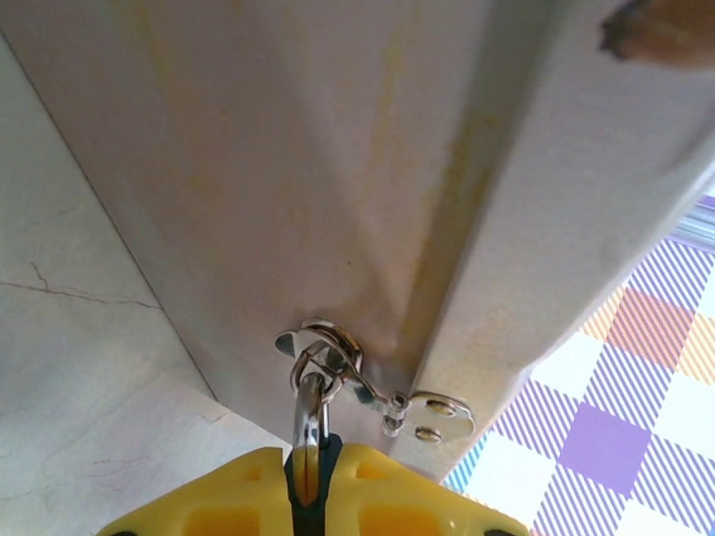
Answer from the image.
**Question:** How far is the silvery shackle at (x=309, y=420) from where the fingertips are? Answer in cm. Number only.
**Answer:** 1.4

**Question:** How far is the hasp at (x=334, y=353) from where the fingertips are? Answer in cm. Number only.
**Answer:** 2.4

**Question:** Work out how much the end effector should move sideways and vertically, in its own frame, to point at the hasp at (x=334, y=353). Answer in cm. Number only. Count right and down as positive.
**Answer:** (0.5, -2.1)

